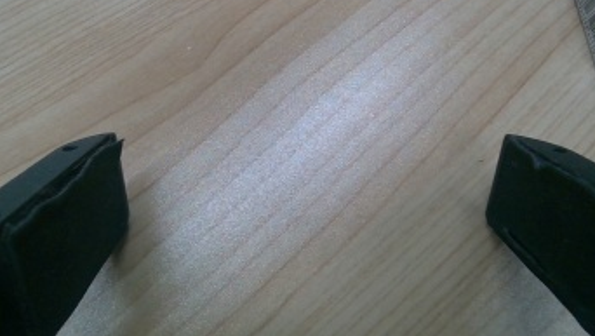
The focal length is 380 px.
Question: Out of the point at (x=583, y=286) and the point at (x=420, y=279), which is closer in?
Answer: point at (x=583, y=286)

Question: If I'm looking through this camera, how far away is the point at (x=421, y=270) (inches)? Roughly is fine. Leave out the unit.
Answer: 4

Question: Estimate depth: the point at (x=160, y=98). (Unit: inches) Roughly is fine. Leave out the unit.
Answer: 4

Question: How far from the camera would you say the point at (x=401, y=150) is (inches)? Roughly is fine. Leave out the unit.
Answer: 4

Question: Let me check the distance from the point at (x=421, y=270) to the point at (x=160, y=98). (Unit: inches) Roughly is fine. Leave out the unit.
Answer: 3

